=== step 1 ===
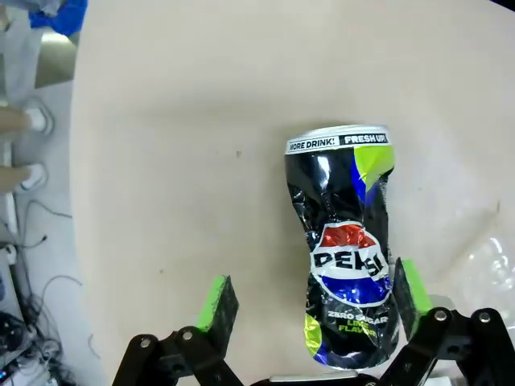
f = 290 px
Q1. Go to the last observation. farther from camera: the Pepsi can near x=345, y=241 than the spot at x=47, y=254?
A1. no

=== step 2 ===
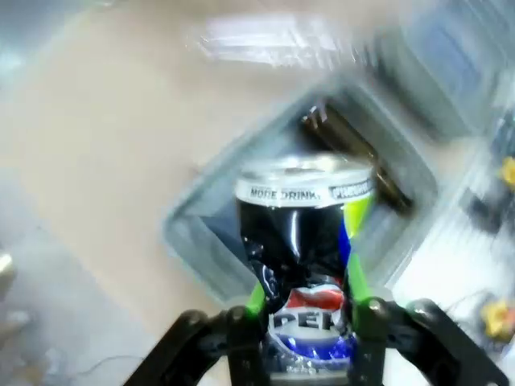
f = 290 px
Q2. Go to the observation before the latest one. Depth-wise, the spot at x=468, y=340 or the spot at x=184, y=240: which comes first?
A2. The spot at x=468, y=340 is closest.

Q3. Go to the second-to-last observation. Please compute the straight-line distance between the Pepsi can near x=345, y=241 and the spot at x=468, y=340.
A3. Roughly 7.3 centimeters in a straight line.

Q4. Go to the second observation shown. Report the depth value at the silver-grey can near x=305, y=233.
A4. That's 10.6 centimeters.

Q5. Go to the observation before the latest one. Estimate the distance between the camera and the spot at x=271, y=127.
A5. Close to 17.7 centimeters.

